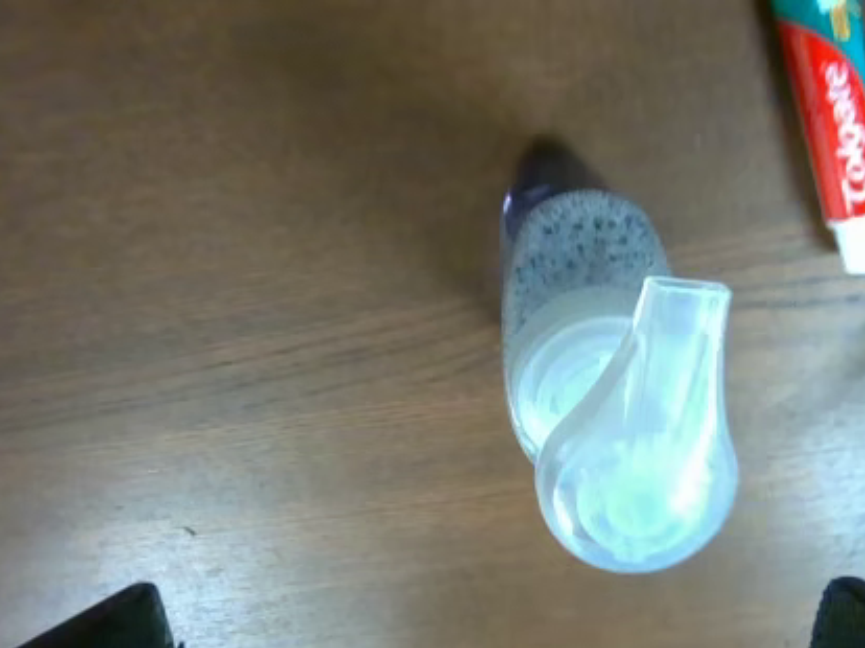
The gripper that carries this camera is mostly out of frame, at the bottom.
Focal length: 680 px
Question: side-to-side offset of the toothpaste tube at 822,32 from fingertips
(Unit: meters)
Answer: Right by 0.106 m

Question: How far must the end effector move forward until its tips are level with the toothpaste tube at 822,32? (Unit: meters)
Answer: 0.179 m

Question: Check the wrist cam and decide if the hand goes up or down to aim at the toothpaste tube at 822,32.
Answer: Up

